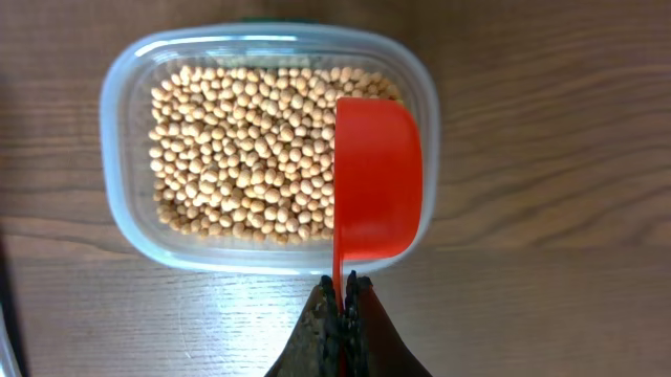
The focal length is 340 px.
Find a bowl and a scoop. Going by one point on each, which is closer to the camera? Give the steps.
Bowl: at (232, 45), depth ~ 15.8 cm
Scoop: at (379, 151), depth ~ 9.5 cm
Depths: 9.5 < 15.8
Closer: scoop
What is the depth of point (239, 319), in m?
0.26
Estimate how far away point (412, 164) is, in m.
0.10
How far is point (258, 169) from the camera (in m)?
0.18
